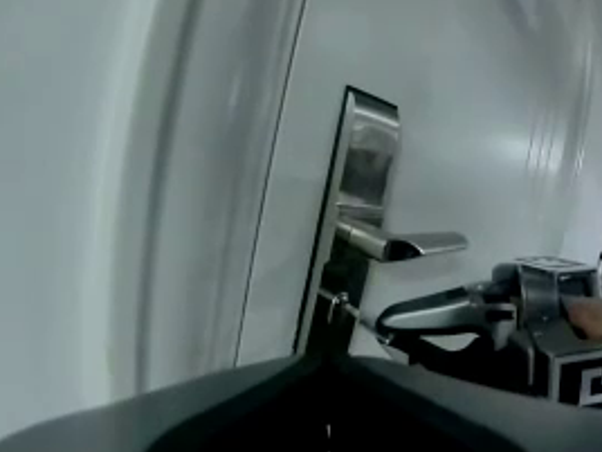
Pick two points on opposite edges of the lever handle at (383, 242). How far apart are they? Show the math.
True size ≈ 10.7 cm
Edge pixels: (338, 237), (449, 251)
Size in pixels = √((449 - 338)² + (251 - 237)²) = 112 px
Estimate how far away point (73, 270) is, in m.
0.164
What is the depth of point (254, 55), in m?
0.218
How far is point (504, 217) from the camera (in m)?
0.568
